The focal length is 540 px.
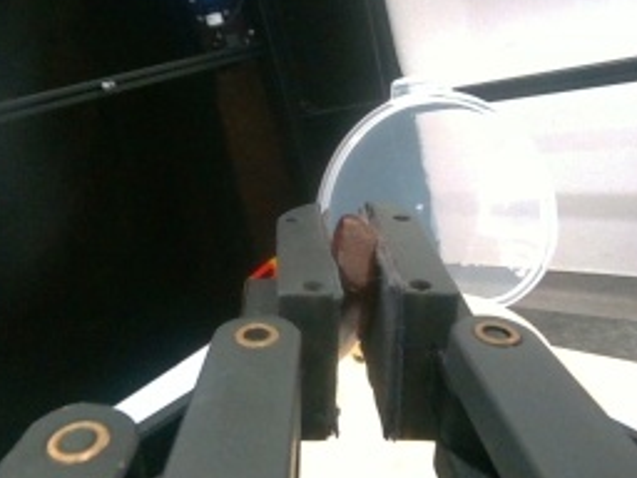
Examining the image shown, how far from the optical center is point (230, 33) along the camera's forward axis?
56.79 inches

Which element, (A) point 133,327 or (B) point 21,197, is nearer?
(B) point 21,197

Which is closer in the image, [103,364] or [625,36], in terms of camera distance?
[103,364]

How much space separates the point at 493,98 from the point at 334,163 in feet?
3.003

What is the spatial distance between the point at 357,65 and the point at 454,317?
149.3 centimetres

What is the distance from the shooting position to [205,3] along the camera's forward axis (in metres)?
1.387

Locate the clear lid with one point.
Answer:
(464, 192)

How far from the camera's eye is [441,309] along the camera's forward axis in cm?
7.9

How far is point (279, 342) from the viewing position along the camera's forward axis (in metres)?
0.070

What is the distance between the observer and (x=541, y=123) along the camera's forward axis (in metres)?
1.691

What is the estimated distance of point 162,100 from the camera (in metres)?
1.335

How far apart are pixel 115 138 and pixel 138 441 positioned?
131.1cm

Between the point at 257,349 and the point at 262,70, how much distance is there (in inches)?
61.32

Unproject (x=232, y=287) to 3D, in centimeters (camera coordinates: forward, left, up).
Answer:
(156.6, 25.0, -14.0)

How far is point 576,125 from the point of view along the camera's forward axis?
1.646 m

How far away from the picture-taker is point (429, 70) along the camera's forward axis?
175.9 cm

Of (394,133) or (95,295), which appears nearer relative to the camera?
(394,133)

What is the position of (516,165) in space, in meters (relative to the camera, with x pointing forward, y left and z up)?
(0.288, -0.104, 0.039)

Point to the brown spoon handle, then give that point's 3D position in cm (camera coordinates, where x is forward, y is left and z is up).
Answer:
(349, 252), at (9.8, -0.6, -0.2)
